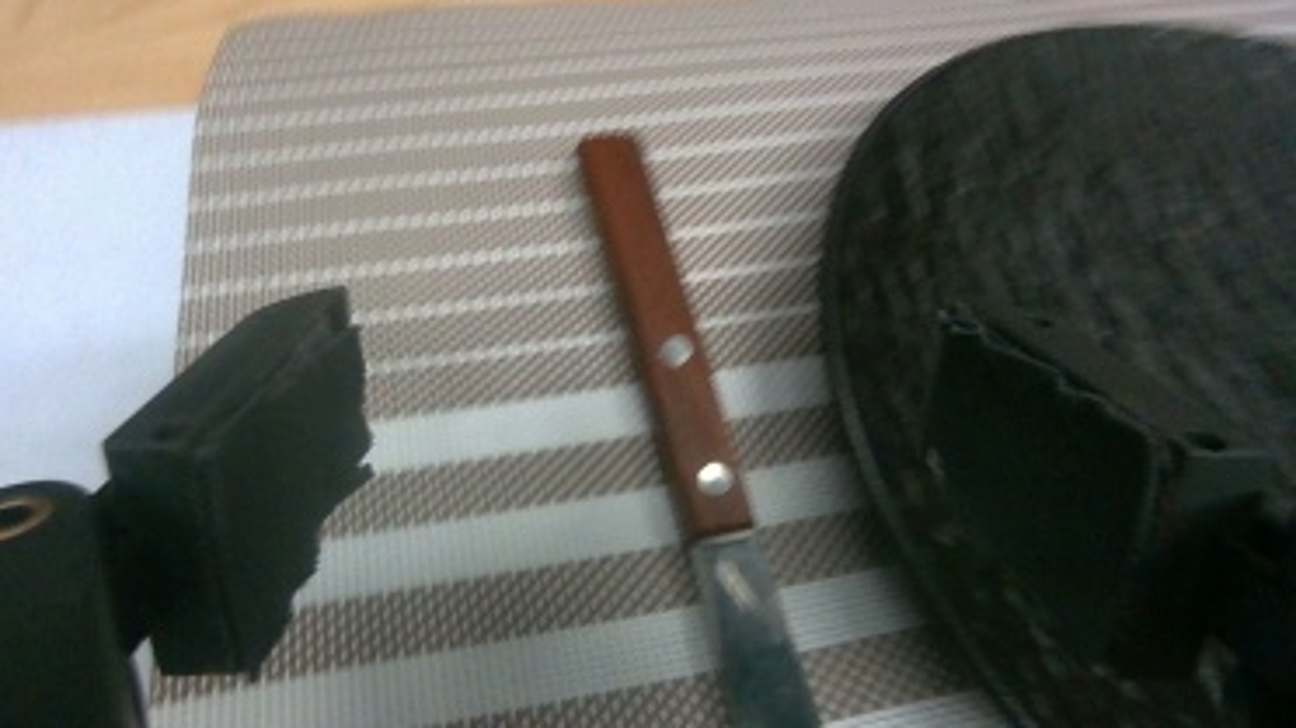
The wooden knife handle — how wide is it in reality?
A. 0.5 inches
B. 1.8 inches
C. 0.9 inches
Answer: A.
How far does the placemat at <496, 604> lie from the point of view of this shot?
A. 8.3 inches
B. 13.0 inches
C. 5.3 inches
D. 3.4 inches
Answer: C.
